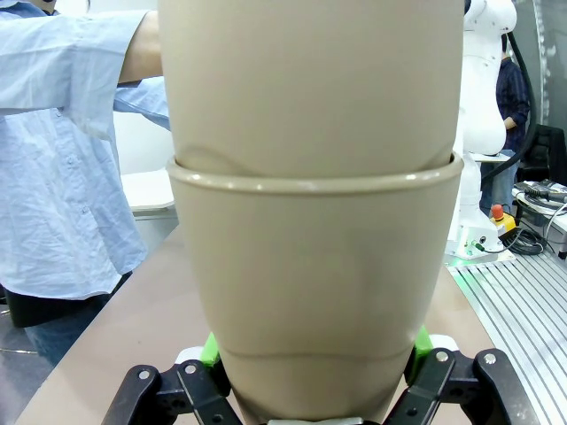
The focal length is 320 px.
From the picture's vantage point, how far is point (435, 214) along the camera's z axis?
6.4 centimetres

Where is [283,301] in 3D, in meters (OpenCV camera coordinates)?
(0.000, 0.018, 0.068)

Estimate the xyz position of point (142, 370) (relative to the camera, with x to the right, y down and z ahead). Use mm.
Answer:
(-47, 50, 91)

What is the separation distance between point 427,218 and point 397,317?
2.7 centimetres

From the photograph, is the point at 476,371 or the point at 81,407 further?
the point at 81,407

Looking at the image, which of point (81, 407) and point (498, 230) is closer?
point (81, 407)

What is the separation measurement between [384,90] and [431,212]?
0.090 feet

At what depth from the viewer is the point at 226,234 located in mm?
64

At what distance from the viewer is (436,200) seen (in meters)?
0.062

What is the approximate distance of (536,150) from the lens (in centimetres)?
215.0

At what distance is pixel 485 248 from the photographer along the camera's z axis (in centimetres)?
77.5

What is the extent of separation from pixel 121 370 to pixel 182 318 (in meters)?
0.132

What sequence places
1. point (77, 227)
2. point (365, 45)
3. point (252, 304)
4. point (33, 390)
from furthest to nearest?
point (33, 390)
point (77, 227)
point (252, 304)
point (365, 45)

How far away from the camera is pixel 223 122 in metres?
0.057

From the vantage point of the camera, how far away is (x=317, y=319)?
0.229 feet

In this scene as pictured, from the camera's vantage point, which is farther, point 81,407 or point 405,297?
point 81,407

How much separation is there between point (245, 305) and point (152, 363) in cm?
38.1

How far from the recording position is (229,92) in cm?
5.4

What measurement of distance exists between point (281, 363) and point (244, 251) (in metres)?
0.035

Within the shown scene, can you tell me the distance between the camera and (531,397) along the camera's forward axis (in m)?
0.351

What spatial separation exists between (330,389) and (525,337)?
0.642 meters

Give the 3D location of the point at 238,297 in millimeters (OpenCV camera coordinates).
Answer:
(-10, 18, 71)

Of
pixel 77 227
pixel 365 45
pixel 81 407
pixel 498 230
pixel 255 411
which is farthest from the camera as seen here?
pixel 498 230
